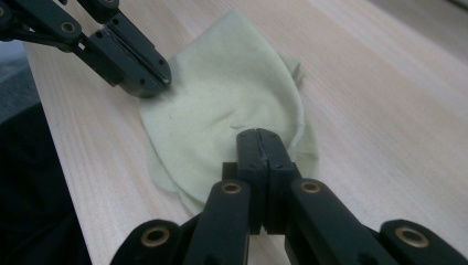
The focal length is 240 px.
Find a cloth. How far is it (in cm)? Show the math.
Position in the image: (231, 95)
Endpoints: (147, 133), (294, 87)
Span in the image = sqrt((294 - 147)^2 + (133 - 87)^2) = 154 px
Physical span ≈ 8.4 cm
Depth = focal length * physical span / span in the image = 240 * 8.4 / 154 = 13.1 cm
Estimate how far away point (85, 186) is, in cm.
13.3
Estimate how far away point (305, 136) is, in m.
0.116
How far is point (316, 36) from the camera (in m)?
0.155
